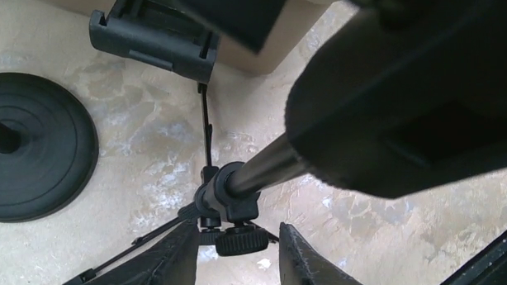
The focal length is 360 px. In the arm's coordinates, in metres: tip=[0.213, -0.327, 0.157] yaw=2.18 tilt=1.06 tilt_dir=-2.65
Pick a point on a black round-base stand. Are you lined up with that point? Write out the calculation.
Black round-base stand: pixel (11, 187)
Going straight down, the gripper lands at: (239, 229)
Gap right in the image: about -0.139 m
Gap up in the image: about 0.031 m
Image right, in the arm's axes = (cos(yaw), sin(yaw)) = (cos(2.18), sin(2.18)) = (-0.572, 0.820)
Image up, in the arm's axes = (-sin(yaw), cos(yaw)) = (-0.820, -0.572)
Move = gap right * image right + gap up * image up = -0.139 * (-0.572, 0.820) + 0.031 * (-0.820, -0.572) = (0.054, -0.132) m
New position = tip + move = (0.213, -0.327) + (0.054, -0.132) = (0.267, -0.459) m
Distance to move = sqrt(0.054^2 + (-0.132)^2) = 0.143 m
Lined up (within 0.02 m)? 0.143 >= 0.02, so no
